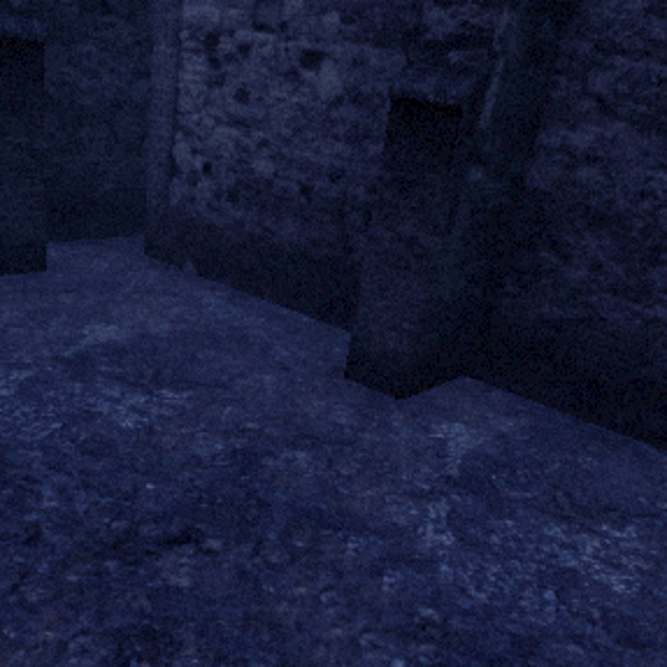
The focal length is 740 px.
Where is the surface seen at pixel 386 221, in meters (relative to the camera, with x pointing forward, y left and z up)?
(6.22, -0.39, 0.81)

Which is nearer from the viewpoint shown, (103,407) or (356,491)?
(356,491)

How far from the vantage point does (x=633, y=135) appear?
6.21 m

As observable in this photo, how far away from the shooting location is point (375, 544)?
4.17 m

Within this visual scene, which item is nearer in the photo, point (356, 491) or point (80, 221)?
point (356, 491)

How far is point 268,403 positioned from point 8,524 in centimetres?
250

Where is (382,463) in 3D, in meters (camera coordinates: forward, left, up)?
(5.19, -0.33, -0.94)

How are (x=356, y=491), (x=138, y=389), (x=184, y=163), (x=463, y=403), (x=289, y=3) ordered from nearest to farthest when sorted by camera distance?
1. (x=356, y=491)
2. (x=138, y=389)
3. (x=463, y=403)
4. (x=289, y=3)
5. (x=184, y=163)

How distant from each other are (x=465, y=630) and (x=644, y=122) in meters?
4.24

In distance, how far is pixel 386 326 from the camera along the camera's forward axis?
6360 mm

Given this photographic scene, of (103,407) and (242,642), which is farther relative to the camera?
(103,407)

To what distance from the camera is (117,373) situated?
5.99 metres

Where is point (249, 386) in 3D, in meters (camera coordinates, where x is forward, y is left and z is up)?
(6.15, 0.70, -0.47)

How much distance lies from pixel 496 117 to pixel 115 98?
5696mm

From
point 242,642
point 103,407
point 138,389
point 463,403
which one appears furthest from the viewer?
point 463,403

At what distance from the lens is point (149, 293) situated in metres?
8.23

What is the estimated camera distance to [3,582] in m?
3.30

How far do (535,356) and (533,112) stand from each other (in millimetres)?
1953

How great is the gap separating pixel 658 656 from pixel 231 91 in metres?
6.97

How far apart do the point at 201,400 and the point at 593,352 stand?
3.30 m

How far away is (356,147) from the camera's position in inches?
303

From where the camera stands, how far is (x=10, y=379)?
5.53 m

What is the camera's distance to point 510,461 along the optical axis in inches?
219
